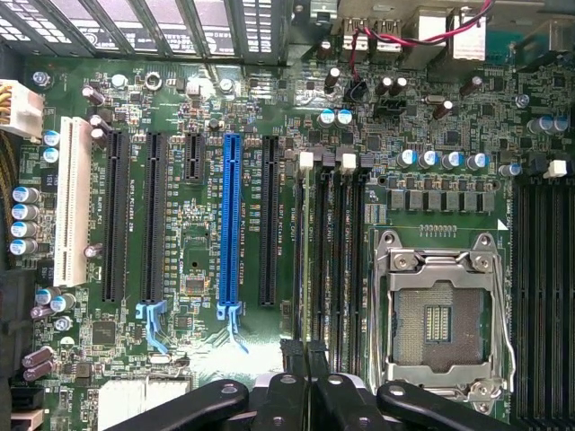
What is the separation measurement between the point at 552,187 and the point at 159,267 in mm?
226

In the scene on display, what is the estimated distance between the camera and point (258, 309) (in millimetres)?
194

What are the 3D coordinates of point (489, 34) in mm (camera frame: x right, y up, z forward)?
(110, 101, 190)

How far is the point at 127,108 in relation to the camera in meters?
0.19

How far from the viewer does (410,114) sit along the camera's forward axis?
0.660 ft

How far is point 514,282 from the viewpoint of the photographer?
20.1 cm

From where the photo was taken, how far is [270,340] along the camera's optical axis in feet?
0.64

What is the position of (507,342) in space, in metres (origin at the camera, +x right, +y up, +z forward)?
(0.123, -0.069, 0.195)

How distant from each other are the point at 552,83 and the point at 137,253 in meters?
0.26

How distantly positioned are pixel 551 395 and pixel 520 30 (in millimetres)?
203

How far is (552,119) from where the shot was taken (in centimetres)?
19.8

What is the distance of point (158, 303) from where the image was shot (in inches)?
7.31

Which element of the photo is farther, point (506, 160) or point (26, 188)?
point (506, 160)

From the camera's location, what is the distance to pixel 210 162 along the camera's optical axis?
7.67 inches

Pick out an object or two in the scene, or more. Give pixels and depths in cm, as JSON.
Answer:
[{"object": "empty processor socket", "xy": [437, 310], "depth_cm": 19.6}]

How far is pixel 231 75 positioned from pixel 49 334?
0.17 meters
